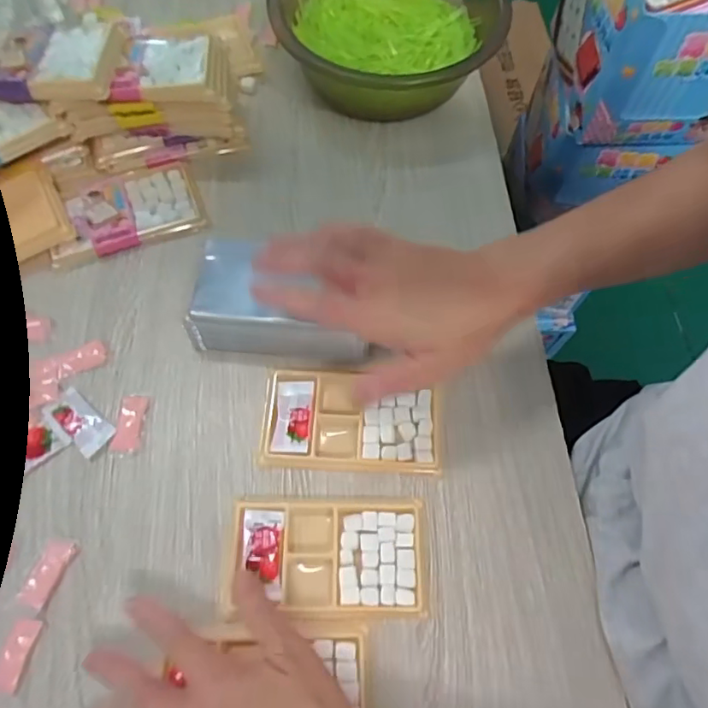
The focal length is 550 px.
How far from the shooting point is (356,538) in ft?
1.232

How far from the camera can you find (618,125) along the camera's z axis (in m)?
0.500

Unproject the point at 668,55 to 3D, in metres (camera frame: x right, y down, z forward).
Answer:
(0.252, -0.239, 0.438)

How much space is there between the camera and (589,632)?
36.5 cm

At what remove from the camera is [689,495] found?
0.806 feet

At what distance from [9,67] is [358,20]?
12.85 inches

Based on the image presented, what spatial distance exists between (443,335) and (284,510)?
0.169m

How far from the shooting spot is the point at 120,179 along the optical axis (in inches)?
19.65

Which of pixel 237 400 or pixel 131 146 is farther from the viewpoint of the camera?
pixel 131 146

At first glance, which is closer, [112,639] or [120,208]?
[112,639]

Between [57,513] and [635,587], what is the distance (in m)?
0.392

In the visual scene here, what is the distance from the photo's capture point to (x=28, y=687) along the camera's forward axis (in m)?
0.347

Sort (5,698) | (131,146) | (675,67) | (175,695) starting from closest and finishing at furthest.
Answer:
(175,695) → (5,698) → (675,67) → (131,146)

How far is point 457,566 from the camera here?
14.88 inches

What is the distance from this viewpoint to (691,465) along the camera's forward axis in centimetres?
24.4

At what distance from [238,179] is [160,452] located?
0.872 ft

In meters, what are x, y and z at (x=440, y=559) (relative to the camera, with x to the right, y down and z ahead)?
(0.060, 0.142, 0.379)

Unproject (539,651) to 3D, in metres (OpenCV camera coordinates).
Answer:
(0.123, 0.197, 0.362)

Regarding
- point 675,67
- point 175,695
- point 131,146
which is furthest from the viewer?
point 131,146

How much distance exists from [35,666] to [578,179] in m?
0.639

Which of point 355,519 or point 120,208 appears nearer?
point 355,519

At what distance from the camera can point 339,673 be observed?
342mm

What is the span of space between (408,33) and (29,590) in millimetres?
591
